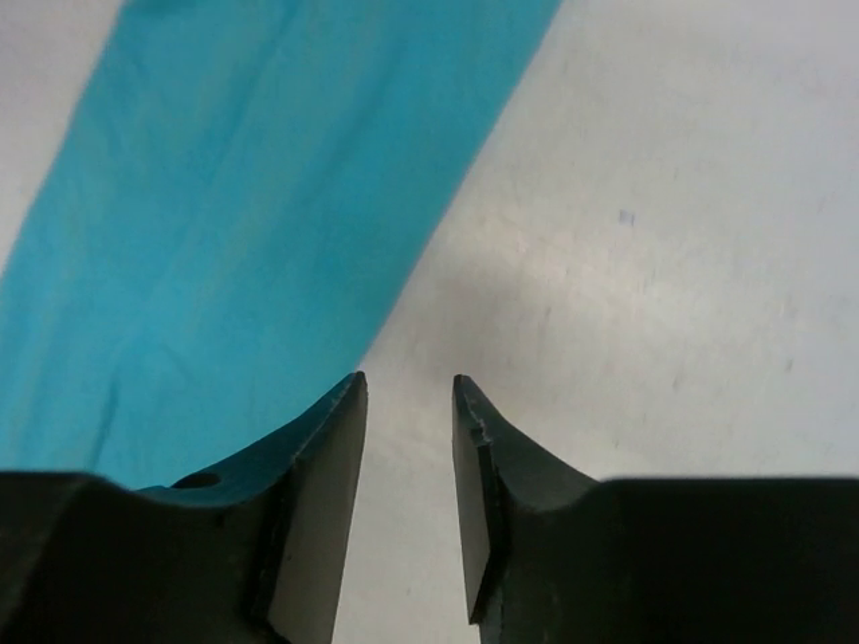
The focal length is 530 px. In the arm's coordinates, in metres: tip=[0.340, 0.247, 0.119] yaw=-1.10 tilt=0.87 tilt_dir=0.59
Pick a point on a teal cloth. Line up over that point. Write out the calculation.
Teal cloth: at (263, 160)
Where the gripper would land: (444, 360)
Offset right in the picture ≈ -0.083 m
Offset up in the picture ≈ 0.092 m
Picture right, in the arm's axes = (cos(yaw), sin(yaw)) = (cos(-1.10), sin(-1.10)) = (0.454, -0.891)
Picture up, in the arm's axes = (-sin(yaw), cos(yaw)) = (0.891, 0.454)
Move = offset right × picture right + offset up × picture up = -0.083 × (0.454, -0.891) + 0.092 × (0.891, 0.454) = (0.044, 0.116) m
New position = tip + move = (0.340, 0.247) + (0.044, 0.116) = (0.384, 0.363) m
Length of the move = √(0.044² + 0.116²) = 0.124 m
Lined up before the move (within 0.02 m)? 0.124 ≥ 0.02, so no
